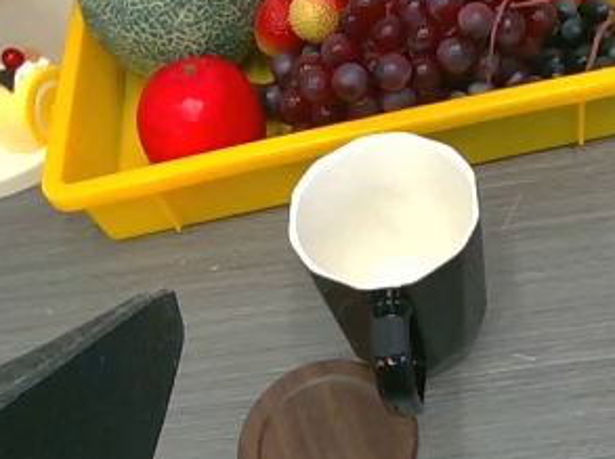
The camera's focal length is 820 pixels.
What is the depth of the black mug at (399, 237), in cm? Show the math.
Real span: about 11.5 cm
Edges: (345, 144), (466, 351)
Apparent span = sqrt((466 - 345)^2 + (351 - 144)^2) = 240 px
Depth = focal length * real span / apparent span = 820 * 11.5 / 240 = 39.3 cm
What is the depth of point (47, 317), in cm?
48.1
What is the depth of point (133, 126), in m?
0.553
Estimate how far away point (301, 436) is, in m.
0.408
